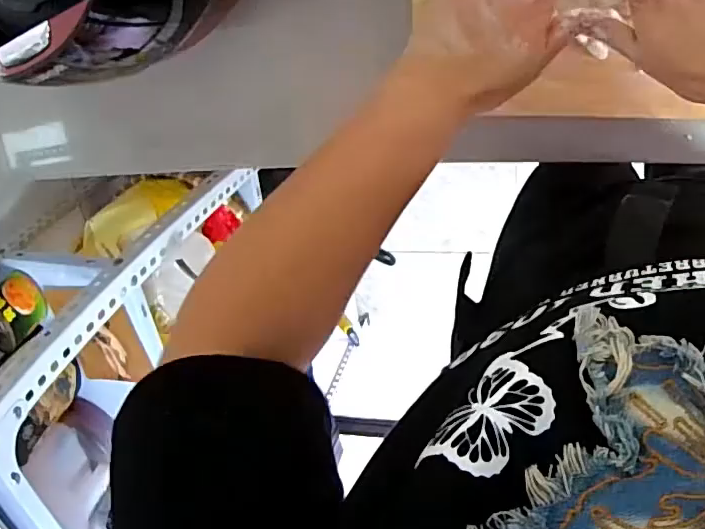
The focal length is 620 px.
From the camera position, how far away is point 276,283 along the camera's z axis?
36.7cm

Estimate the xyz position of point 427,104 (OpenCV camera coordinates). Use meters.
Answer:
(0.044, -0.099, 0.371)

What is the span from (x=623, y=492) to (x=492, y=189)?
1.28 m

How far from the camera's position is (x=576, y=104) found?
52.0 cm

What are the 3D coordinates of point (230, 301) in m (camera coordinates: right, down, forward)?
(-0.074, 0.022, 0.366)

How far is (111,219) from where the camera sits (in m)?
0.84

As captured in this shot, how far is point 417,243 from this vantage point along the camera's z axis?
1513 mm

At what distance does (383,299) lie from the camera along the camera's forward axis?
5.454 feet

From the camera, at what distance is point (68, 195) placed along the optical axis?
981 millimetres

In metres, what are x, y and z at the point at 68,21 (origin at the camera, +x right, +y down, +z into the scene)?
(-0.200, -0.151, 0.357)

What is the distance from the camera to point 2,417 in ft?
1.75

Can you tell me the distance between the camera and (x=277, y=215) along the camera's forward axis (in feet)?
1.20

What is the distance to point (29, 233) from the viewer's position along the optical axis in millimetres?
908
